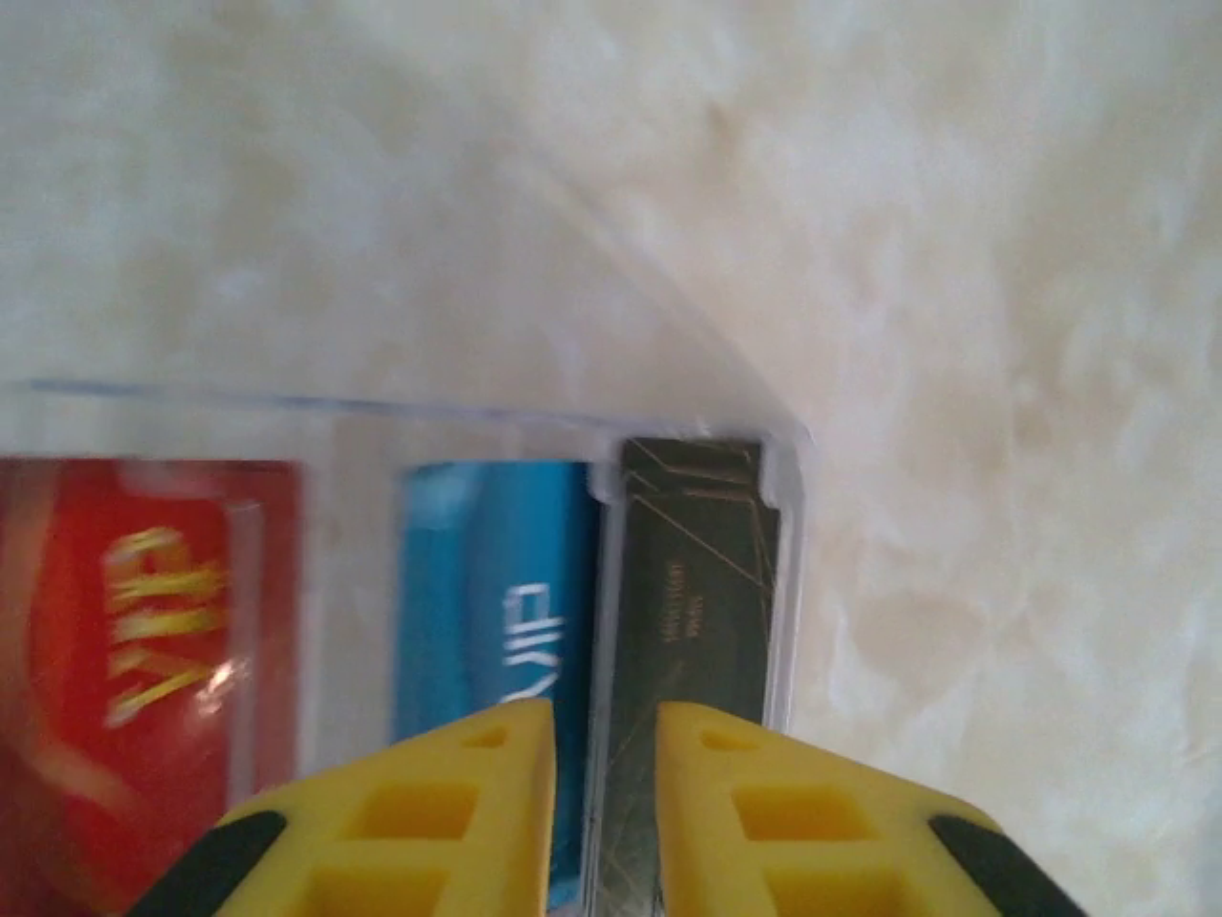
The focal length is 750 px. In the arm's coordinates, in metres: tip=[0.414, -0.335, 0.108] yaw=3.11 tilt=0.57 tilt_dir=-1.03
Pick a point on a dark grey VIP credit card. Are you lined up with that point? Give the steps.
Dark grey VIP credit card: at (697, 577)
Spot straight below the gripper: (678, 666)
Error right in the picture ≈ 0.003 m
Error up in the picture ≈ 0.015 m
Picture right, in the arm's axes = (cos(yaw), sin(yaw)) = (cos(3.11), sin(3.11)) = (-1.000, 0.032)
Picture up, in the arm's axes = (-sin(yaw), cos(yaw)) = (-0.032, -1.000)
Move = error right × picture right + error up × picture up = 0.003 × (-1.000, 0.032) + 0.015 × (-0.032, -1.000) = (-0.003, -0.015) m
Target = tip + move = (0.414, -0.335) + (-0.003, -0.015) = (0.411, -0.350) m
Length of the move = √((-0.003)² + (-0.015)²) = 0.015 m
Lined up (within 0.02 m)? 0.015 < 0.02, so yes
